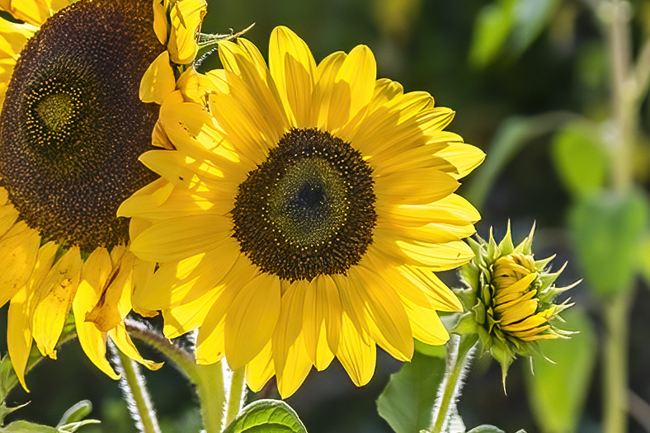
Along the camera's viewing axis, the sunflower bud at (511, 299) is 48 cm out.
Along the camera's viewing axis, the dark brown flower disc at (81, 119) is 49 cm out.
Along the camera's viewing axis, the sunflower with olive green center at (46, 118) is 49 cm out.
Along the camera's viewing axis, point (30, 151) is 49 cm out.
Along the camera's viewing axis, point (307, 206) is 47 cm out.
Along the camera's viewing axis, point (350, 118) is 47 cm out.
